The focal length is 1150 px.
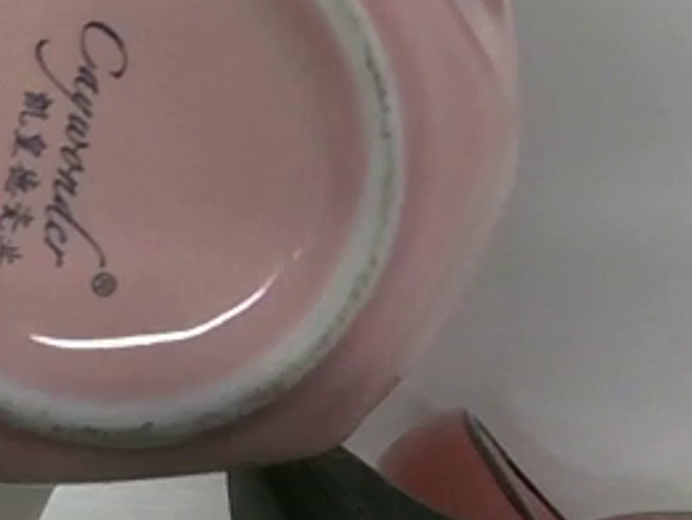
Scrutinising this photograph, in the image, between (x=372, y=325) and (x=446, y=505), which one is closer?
(x=372, y=325)

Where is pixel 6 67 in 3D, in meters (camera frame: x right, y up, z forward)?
(-0.028, 0.016, 0.092)

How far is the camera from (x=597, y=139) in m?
0.21

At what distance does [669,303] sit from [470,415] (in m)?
0.04

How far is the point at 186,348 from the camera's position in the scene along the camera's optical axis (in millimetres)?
97

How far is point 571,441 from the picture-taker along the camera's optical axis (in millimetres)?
220

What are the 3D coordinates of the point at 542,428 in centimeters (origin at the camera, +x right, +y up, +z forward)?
(3.4, -3.0, 21.9)

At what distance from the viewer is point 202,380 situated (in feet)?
0.32

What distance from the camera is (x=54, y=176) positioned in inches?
3.71

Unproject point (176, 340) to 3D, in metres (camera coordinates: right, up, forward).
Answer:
(-0.014, -0.007, 0.097)

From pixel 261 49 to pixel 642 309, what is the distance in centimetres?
13.7

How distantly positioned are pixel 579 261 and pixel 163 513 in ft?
0.29

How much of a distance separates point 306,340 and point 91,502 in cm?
13.2

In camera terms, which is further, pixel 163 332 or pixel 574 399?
pixel 574 399

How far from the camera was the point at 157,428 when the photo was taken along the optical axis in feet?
0.32

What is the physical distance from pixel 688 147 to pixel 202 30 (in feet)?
0.44

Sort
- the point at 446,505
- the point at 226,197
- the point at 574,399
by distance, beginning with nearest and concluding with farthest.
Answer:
the point at 226,197 → the point at 446,505 → the point at 574,399

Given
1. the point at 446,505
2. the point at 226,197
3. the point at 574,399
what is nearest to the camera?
the point at 226,197

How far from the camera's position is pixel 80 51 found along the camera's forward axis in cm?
9.2

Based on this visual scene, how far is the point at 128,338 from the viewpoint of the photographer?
0.315 feet

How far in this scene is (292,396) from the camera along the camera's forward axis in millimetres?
98

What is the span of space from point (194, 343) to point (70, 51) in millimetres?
26
